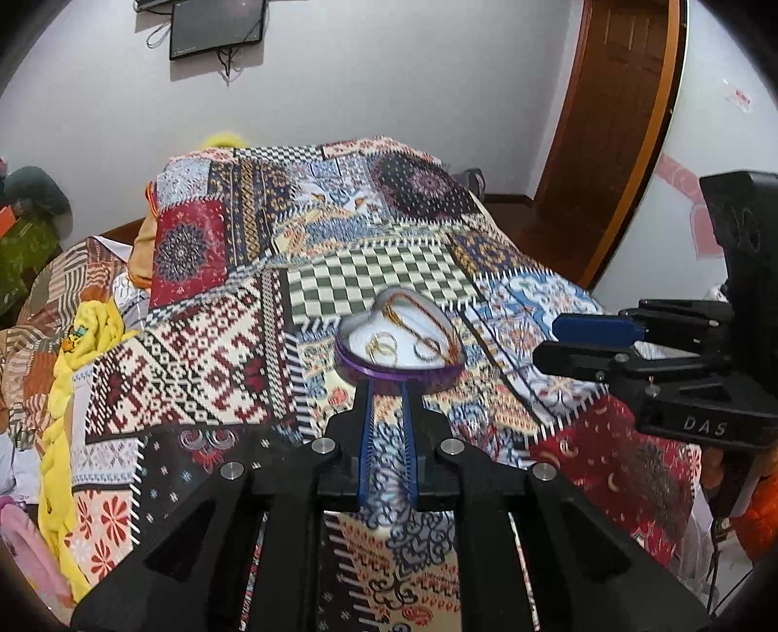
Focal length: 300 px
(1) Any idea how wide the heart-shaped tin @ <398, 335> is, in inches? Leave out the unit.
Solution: 3.9
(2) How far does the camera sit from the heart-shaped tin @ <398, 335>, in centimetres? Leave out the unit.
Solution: 24.4
